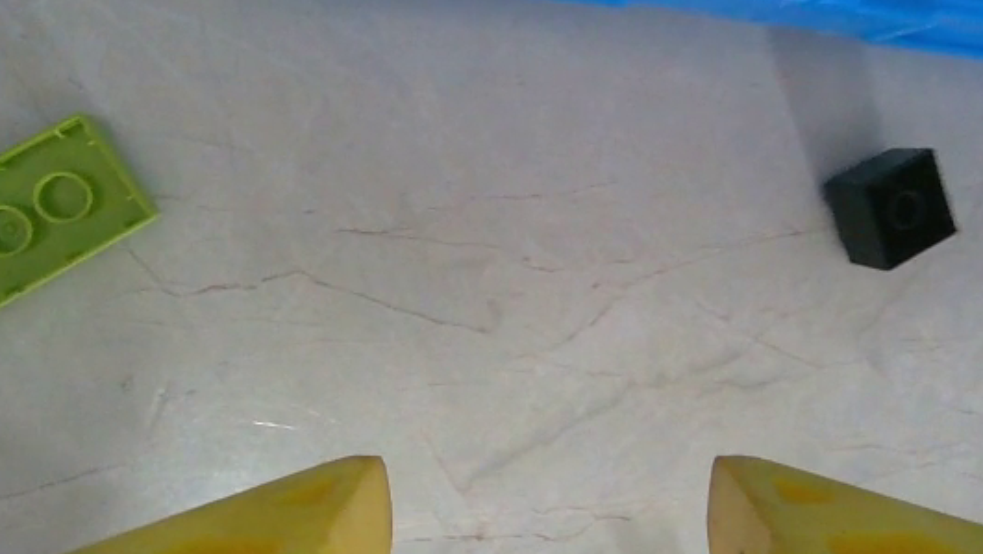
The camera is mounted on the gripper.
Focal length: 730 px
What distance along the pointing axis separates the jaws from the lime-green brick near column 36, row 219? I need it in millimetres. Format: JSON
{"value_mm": 96}

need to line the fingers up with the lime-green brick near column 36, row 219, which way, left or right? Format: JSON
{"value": "left"}

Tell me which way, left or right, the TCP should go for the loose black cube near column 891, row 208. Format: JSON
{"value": "right"}

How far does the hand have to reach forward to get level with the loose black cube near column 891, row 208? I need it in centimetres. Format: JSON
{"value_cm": 14.8}

